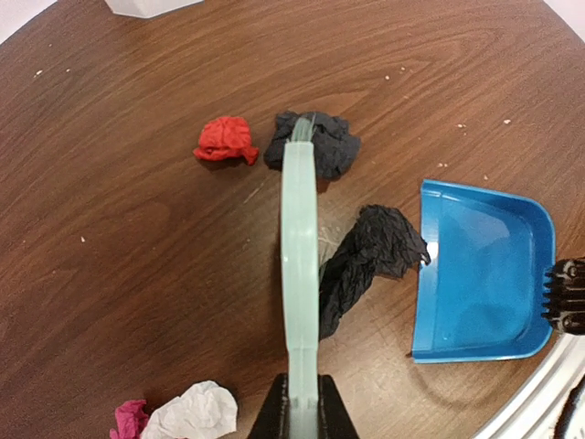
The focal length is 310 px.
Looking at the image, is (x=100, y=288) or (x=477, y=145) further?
(x=477, y=145)

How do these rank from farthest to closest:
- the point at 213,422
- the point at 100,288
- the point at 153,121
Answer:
the point at 153,121
the point at 100,288
the point at 213,422

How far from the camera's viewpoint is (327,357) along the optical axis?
183mm

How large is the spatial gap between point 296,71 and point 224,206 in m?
0.130

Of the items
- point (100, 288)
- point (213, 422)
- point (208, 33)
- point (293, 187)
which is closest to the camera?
point (293, 187)

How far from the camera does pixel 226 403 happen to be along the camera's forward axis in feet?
0.541

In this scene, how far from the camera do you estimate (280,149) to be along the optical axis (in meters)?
0.204

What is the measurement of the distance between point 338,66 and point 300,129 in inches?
5.28

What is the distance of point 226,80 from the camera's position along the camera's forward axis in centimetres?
23.1

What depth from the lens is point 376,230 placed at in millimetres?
196

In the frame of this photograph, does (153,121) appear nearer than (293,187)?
No

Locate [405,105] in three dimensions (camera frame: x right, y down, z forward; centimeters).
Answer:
(8.7, -10.2, 23.2)

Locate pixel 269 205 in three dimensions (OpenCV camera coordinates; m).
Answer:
(-0.021, -0.016, 0.206)

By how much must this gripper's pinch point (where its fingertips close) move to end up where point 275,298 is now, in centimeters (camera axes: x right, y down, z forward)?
(-1.7, -0.9, 9.8)

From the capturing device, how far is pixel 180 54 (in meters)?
0.239

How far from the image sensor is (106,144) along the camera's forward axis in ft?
0.702

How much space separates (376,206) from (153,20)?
0.299m

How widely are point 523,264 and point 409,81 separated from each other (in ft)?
0.598

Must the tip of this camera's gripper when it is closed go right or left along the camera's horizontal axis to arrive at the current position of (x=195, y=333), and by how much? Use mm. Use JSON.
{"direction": "left", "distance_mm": 69}

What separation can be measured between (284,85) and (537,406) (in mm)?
341

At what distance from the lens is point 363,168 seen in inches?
8.47

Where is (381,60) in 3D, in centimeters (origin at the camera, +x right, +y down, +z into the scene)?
(7.3, -15.1, 24.4)

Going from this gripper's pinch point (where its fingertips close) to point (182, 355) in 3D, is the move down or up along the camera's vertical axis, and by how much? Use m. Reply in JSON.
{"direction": "down", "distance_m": 0.029}

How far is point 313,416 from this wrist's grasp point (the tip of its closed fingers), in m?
0.022

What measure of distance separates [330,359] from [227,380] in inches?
2.65

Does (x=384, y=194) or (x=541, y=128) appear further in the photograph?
(x=541, y=128)

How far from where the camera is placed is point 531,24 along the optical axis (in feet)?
0.948
